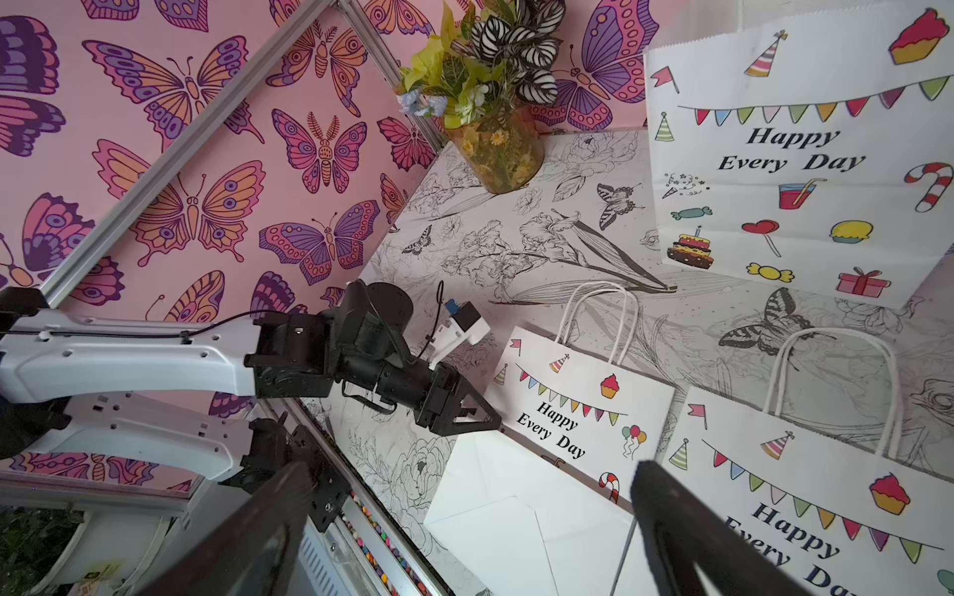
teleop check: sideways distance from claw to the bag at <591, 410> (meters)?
Right 0.145m
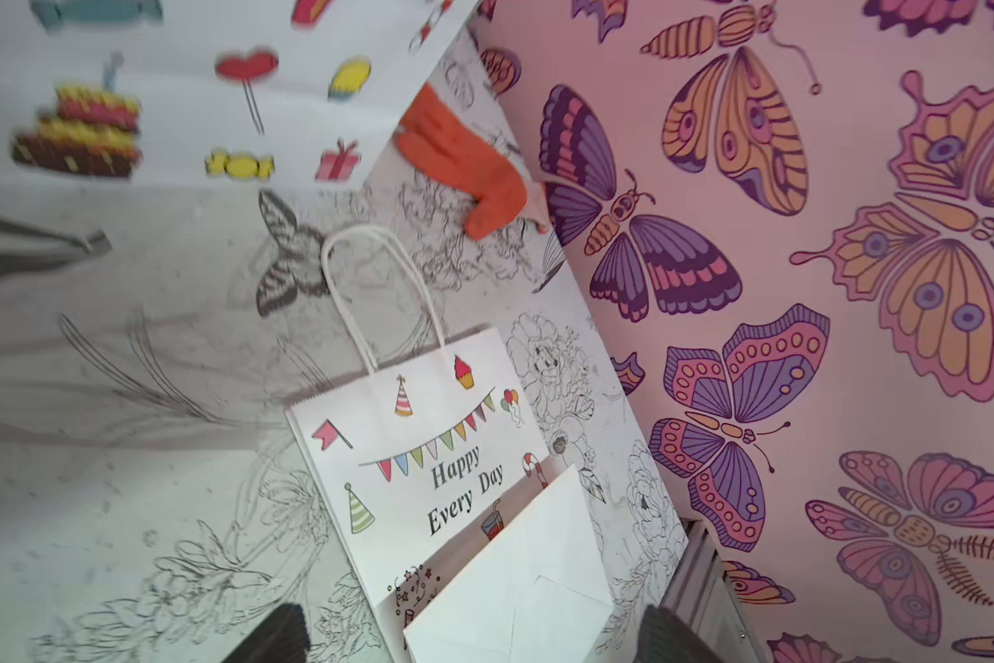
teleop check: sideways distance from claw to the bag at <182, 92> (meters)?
Left 0.141m
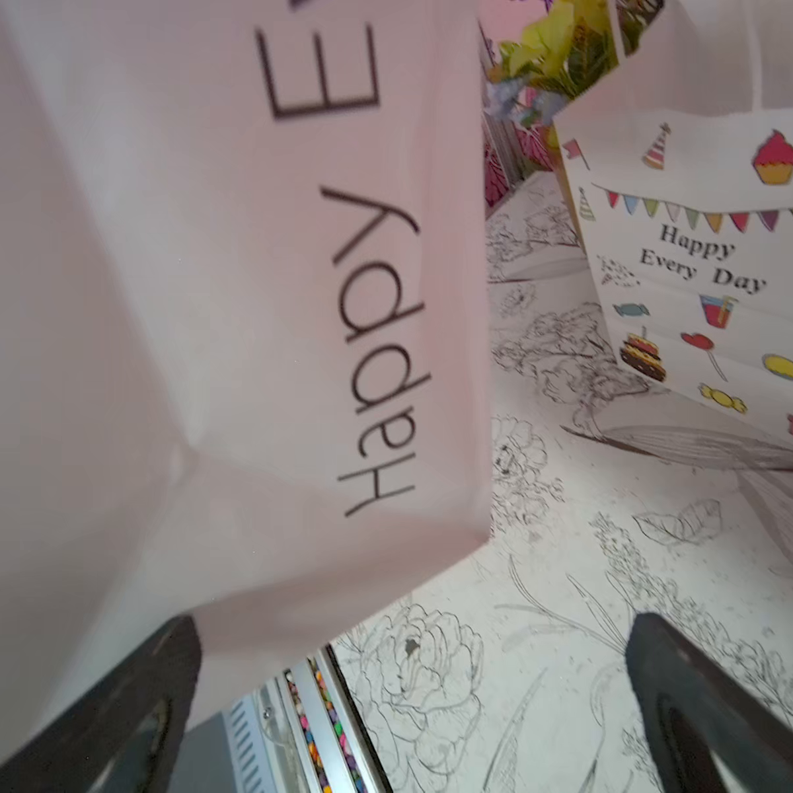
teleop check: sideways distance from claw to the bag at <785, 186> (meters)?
Right 0.191m
